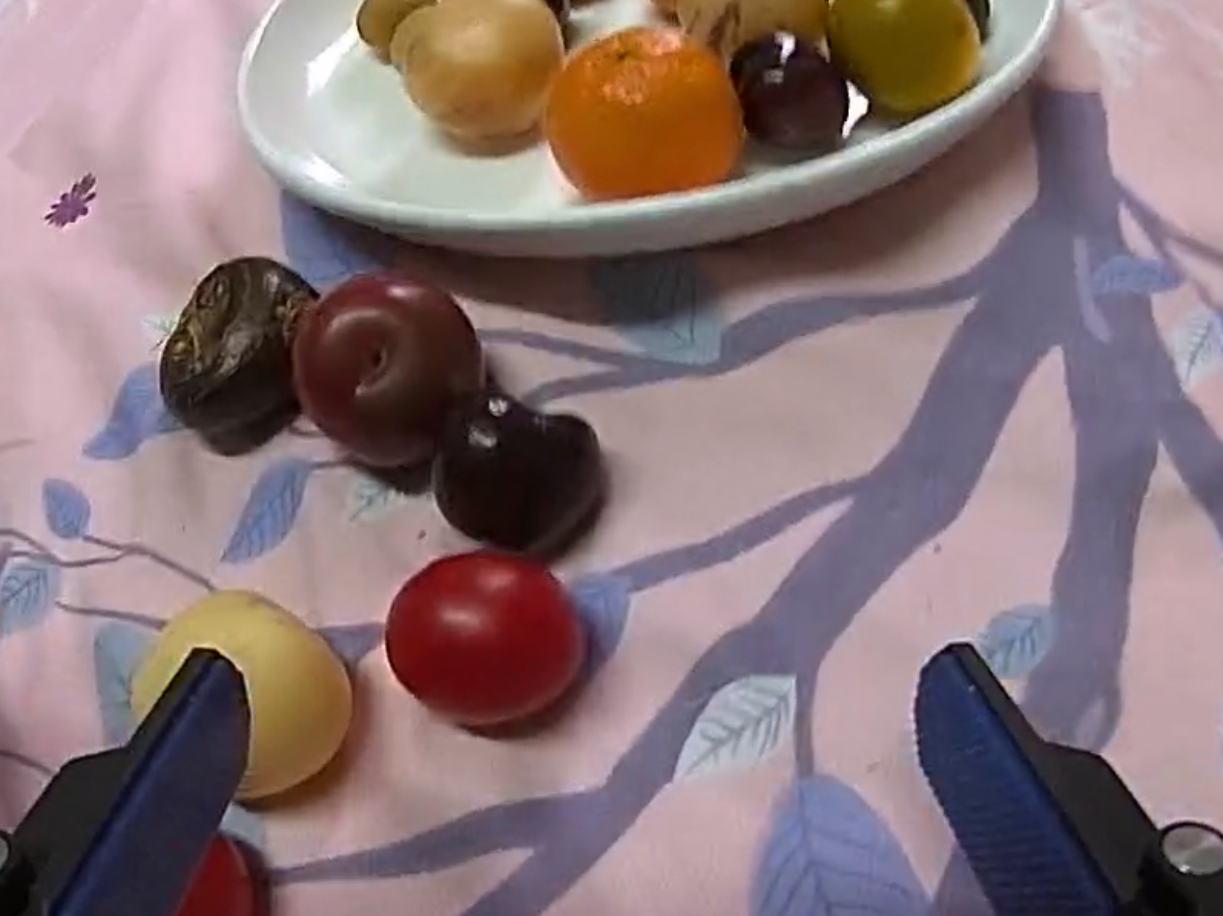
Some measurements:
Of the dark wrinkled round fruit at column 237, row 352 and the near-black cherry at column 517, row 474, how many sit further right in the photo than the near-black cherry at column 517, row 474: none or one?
None
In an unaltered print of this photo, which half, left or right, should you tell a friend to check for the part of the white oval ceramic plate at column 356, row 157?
Left
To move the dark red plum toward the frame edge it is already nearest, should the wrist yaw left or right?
Right
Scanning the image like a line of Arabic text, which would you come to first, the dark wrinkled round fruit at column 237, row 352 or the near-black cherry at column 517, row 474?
The near-black cherry
